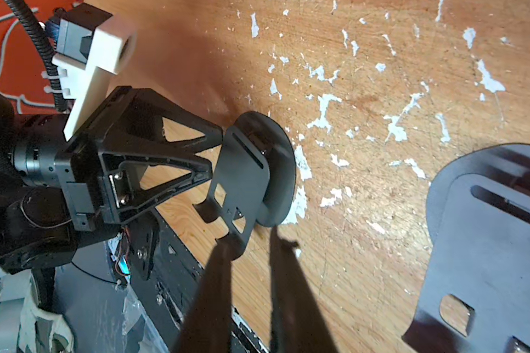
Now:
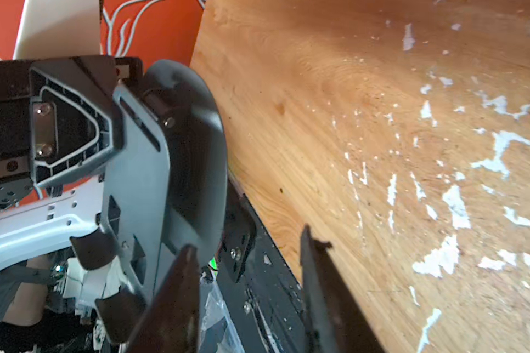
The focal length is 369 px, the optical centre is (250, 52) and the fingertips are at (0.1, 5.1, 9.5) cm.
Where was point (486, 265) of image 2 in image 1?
[325, 203]
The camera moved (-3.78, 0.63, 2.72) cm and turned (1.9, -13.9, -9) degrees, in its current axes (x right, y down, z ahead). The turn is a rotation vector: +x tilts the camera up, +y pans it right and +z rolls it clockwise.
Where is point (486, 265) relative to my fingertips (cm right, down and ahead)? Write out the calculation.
Match in image 1: (325, 203)
Lens distortion: small
Without the rotation = (325, 203) rotated by (-1.9, 13.9, 9) degrees = (398, 248)
Shift in x = 398 - 486 = -88 px
Pixels from centre = 398 - 250 = 148 px
Depth = (focal length × move right - pixels from centre × move ahead) / shift = (369 × (-3.78) - 148 × 2.72) / (-88) = (-1394.82 - 402.56) / (-88) = -1797.38 / (-88) = 20.4 cm
Right of the camera ≈ 13.2 cm
Down from the camera ≈ 11.0 cm
Offset = (right, down, depth) - fingertips = (13.2, 11.0, 20.4) - (0.1, 5.1, 9.5) = (13.1, 5.9, 10.9) cm
If I closed now, would that point be between the fingertips? no
